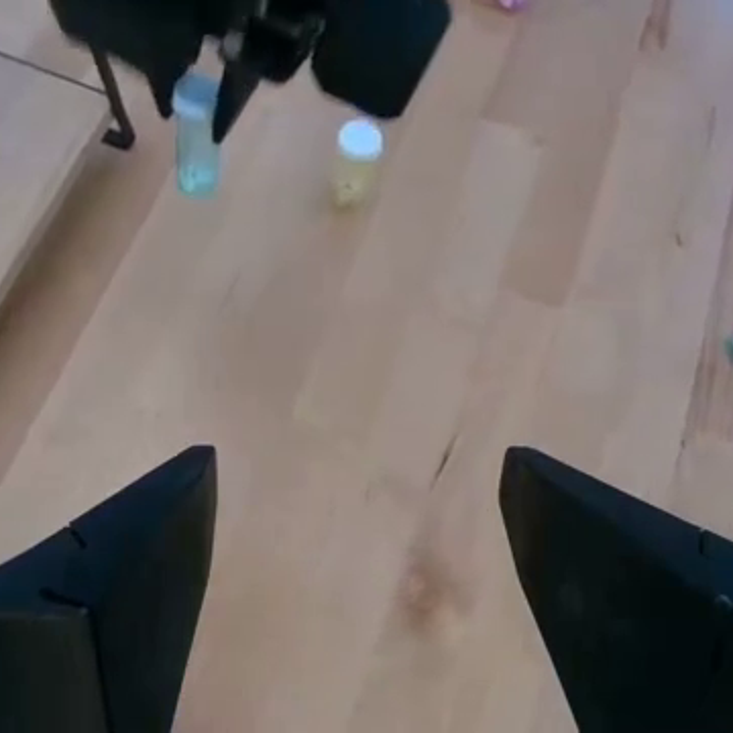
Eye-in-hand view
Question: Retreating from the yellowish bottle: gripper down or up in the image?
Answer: down

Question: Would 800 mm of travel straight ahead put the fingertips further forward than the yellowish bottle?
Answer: yes

